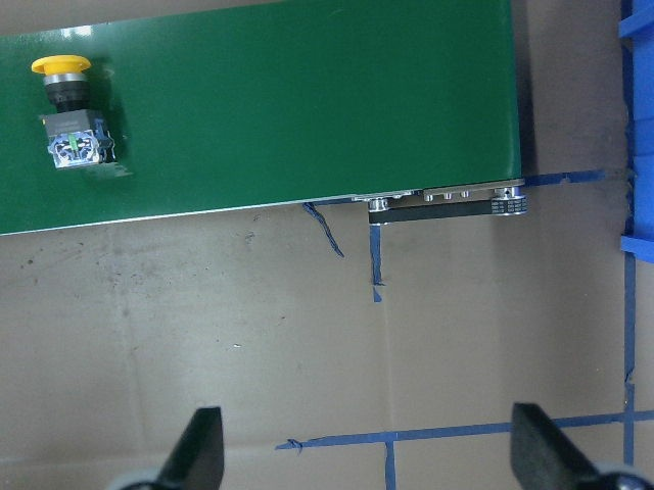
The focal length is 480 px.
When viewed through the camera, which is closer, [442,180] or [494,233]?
[442,180]

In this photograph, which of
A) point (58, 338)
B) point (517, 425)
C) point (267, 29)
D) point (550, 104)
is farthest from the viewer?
point (58, 338)

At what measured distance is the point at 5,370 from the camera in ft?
1.533

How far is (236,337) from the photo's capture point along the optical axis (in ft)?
1.512

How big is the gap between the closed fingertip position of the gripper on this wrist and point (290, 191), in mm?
235

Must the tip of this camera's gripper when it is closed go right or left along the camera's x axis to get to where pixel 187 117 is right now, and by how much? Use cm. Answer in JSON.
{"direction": "left", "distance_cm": 12.1}

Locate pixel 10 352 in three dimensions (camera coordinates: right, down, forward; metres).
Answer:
(-0.313, 0.106, 0.465)

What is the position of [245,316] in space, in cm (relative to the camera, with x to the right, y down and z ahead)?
(-8.0, 6.9, 45.8)

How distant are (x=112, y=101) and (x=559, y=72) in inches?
14.95

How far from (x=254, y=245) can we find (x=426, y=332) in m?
0.184

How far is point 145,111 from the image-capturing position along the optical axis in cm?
36.6

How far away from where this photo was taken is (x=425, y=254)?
448 mm

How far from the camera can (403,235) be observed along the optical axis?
1.461 ft

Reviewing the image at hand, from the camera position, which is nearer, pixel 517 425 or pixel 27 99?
pixel 517 425

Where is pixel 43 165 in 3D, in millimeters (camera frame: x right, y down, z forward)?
(-225, -62, 372)

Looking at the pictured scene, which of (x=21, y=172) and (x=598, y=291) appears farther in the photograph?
(x=598, y=291)

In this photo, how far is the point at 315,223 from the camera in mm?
445

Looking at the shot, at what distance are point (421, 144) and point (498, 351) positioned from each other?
22.4 centimetres

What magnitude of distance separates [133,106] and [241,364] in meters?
0.253

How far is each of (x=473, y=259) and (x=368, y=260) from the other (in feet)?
0.325

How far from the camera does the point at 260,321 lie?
1.504 ft

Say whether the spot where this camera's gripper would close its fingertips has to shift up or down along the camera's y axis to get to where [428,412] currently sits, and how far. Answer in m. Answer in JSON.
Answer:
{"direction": "down", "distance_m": 0.108}

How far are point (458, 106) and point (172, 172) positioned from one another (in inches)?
8.89

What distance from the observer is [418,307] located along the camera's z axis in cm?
45.5

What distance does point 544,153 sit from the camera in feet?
1.423

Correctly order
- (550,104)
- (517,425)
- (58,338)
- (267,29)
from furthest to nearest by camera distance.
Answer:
1. (58,338)
2. (550,104)
3. (267,29)
4. (517,425)

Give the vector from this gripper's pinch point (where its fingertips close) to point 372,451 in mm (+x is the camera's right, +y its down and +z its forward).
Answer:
(31, 149, 314)
